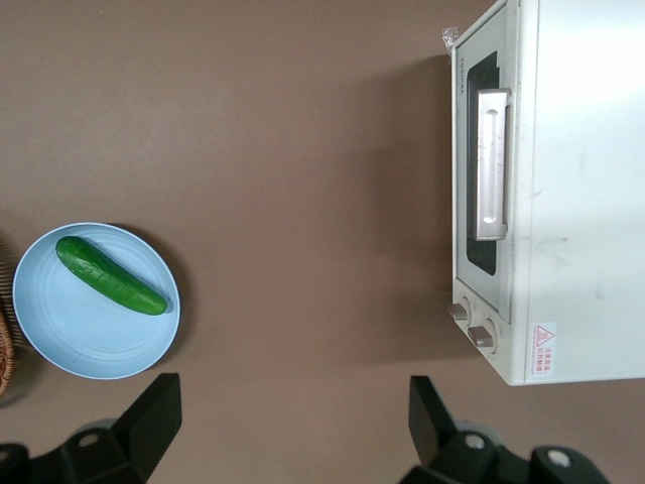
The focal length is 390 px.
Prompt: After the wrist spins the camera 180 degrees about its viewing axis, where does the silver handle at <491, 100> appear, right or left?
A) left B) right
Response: A) left

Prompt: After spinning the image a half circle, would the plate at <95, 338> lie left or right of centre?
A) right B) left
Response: A) right

